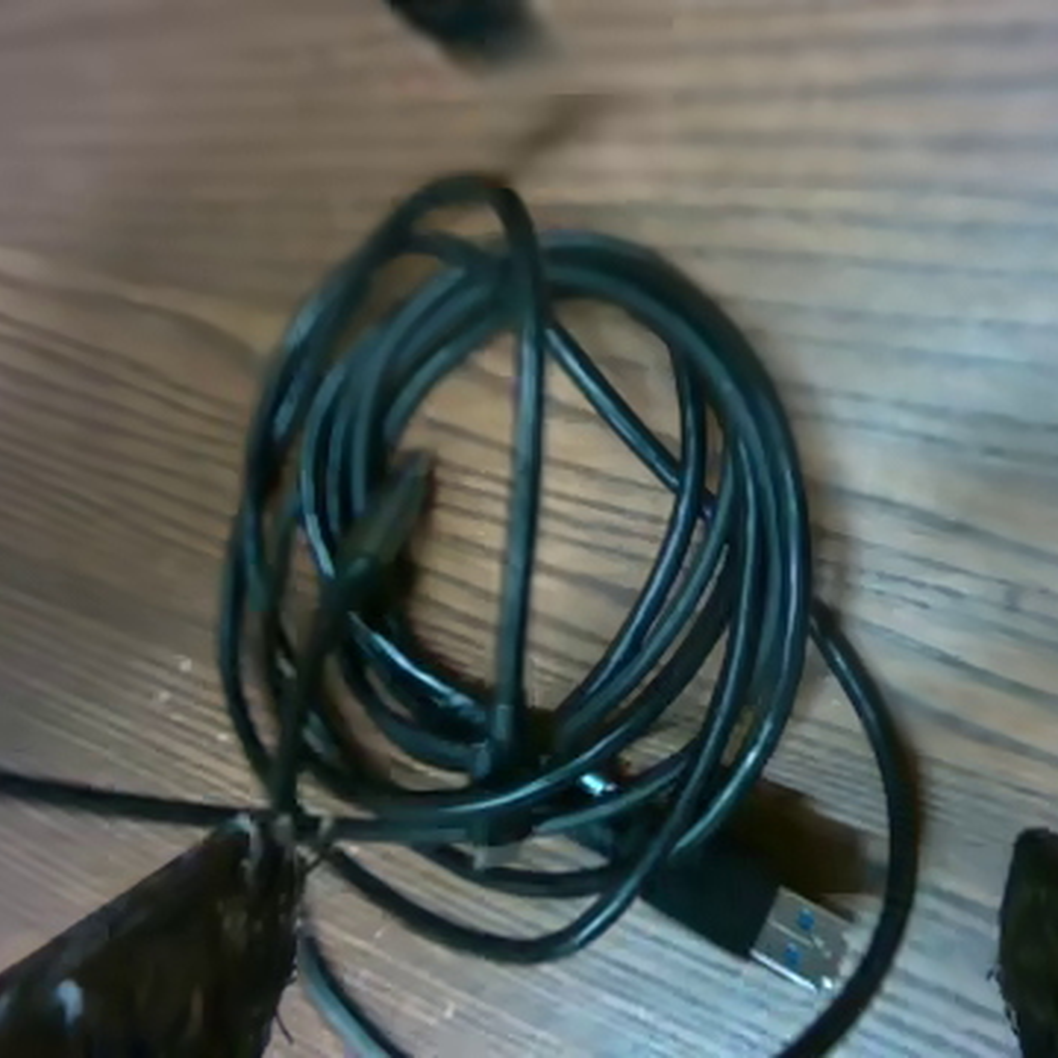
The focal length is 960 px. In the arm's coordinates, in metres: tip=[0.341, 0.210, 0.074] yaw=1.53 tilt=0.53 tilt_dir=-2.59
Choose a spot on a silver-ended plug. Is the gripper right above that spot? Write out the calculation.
Silver-ended plug: at (789, 938)
Going straight down, the gripper lands at: (796, 730)
Offset right in the picture ≈ -0.001 m
Offset up in the picture ≈ -0.037 m
Picture right, in the arm's axes = (cos(yaw), sin(yaw)) = (cos(1.53), sin(1.53)) = (0.041, 0.999)
Picture up, in the arm's axes = (-sin(yaw), cos(yaw)) = (-0.999, 0.041)
Move = offset right · picture right + offset up · picture up = -0.001 · (0.041, 0.999) + (-0.037) · (-0.999, 0.041) = (0.037, -0.003) m
Target = tip + move = (0.341, 0.210) + (0.037, -0.003) = (0.378, 0.207) m
Distance to move = √(0.037² + (-0.003)²) = 0.037 m
Lined up (within 0.02 m)? 0.037 ≥ 0.02, so no
